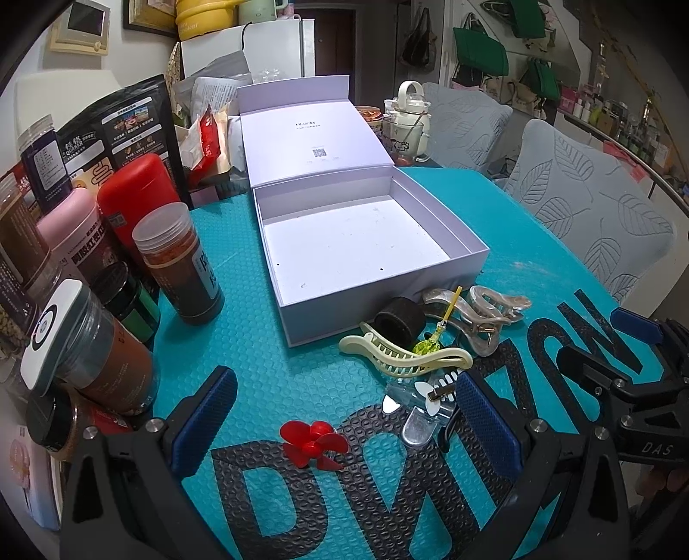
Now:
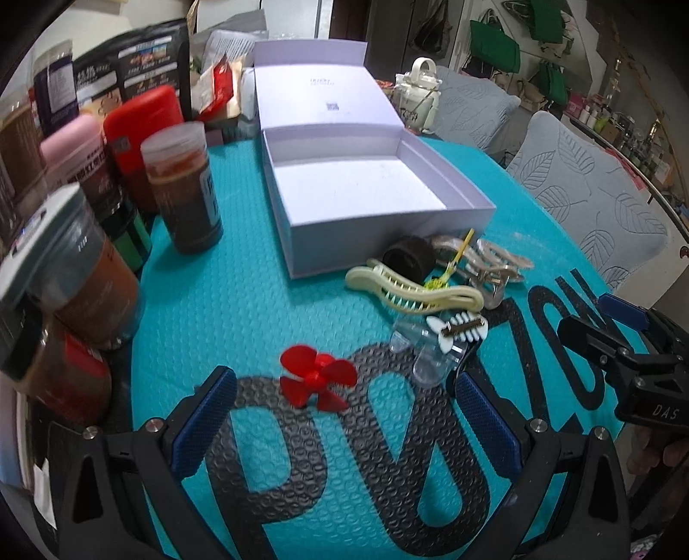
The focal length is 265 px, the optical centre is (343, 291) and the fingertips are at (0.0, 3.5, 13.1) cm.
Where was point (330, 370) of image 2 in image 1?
[324, 440]
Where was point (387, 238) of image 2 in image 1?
[378, 300]
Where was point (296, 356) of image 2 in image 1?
[293, 429]
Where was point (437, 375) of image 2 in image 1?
[427, 432]
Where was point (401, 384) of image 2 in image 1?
[394, 443]
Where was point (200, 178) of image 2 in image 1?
[193, 260]
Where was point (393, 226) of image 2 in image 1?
[383, 289]
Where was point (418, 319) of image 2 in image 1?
[408, 383]
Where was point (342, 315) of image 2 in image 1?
[338, 381]
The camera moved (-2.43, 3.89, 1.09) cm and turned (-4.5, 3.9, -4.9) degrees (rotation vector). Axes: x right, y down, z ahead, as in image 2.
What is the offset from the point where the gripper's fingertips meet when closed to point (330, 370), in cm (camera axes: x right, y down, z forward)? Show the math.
Same point in image 1: (324, 440)
Lens distortion: too large to triangulate
Estimated depth ≈ 15.0 cm
Right of the camera = (x - centre x) * depth / focal length = (330 - 343) * 15.0 / 265 = -0.7 cm
Down from the camera = (y - centre y) * depth / focal length = (370 - 291) * 15.0 / 265 = 4.5 cm
From the fingertips = (right, down, depth) - fingertips = (-0.7, 4.5, 15.0) - (0.0, 3.5, 13.1) = (-0.7, 1.0, 1.9) cm
If I closed now, would that point be between the fingertips? no
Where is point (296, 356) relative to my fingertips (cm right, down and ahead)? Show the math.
Same point in image 1: (293, 429)
Lens distortion: too large to triangulate
Estimated depth ≈ 15.2 cm
Right of the camera = (x - centre x) * depth / focal length = (296 - 343) * 15.2 / 265 = -2.7 cm
Down from the camera = (y - centre y) * depth / focal length = (356 - 291) * 15.2 / 265 = 3.7 cm
From the fingertips = (right, down, depth) - fingertips = (-2.7, 3.7, 15.2) - (0.0, 3.5, 13.1) = (-2.7, 0.2, 2.1) cm
If I closed now, would that point be between the fingertips? no
